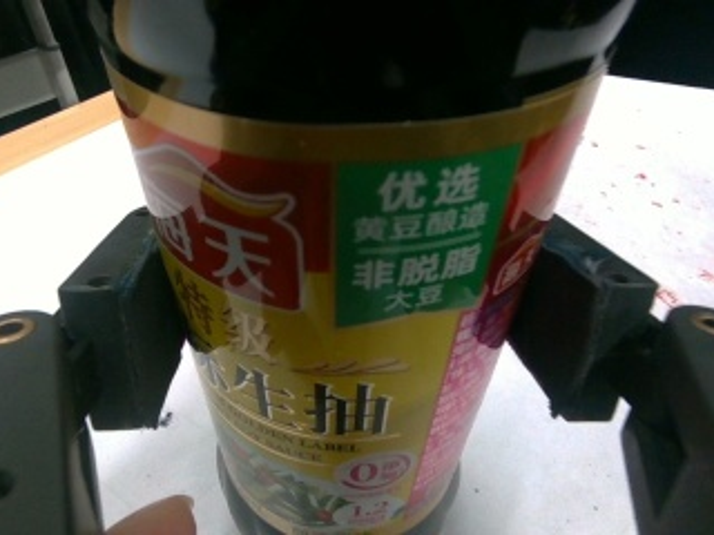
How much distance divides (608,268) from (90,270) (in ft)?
0.26

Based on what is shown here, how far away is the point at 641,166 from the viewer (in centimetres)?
29.7

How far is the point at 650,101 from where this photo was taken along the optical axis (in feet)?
1.22

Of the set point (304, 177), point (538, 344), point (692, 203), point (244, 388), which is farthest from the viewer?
point (692, 203)

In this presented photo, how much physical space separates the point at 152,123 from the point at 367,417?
46 millimetres

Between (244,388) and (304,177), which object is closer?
(304,177)

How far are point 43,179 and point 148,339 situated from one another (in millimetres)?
260

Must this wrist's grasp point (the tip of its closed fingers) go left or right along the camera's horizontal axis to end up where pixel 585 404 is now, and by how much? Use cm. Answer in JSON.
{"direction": "right", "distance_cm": 4.2}

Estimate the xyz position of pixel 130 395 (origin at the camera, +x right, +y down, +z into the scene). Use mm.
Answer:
(-34, 19, 70)

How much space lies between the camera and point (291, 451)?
0.242 feet

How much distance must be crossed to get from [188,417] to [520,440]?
0.368 ft

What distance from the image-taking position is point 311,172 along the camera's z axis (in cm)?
4.3

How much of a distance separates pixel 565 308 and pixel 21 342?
3.22 inches

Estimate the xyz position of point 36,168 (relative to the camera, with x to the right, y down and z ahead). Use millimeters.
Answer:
(-198, -62, 281)

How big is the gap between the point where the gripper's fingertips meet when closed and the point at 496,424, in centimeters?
9.8

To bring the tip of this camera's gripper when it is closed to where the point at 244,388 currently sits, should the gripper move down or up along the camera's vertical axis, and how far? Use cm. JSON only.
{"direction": "down", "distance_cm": 2.2}

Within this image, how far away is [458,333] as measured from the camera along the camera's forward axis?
6.2 cm

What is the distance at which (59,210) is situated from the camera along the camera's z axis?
25.0 centimetres

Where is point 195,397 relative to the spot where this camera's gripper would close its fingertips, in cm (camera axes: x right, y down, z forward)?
(-5.3, 5.2, 6.2)

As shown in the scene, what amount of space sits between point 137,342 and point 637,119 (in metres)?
0.37

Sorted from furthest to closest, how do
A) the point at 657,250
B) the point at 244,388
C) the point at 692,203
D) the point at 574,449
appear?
the point at 692,203 > the point at 657,250 > the point at 574,449 > the point at 244,388

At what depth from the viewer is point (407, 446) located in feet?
0.25

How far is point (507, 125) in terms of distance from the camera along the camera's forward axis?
1.76 inches

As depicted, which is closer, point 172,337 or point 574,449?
point 172,337

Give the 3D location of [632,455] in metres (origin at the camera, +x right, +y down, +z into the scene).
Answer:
(0.040, 0.028, 0.075)

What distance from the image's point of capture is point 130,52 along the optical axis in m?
0.04

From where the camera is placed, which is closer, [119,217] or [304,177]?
[304,177]
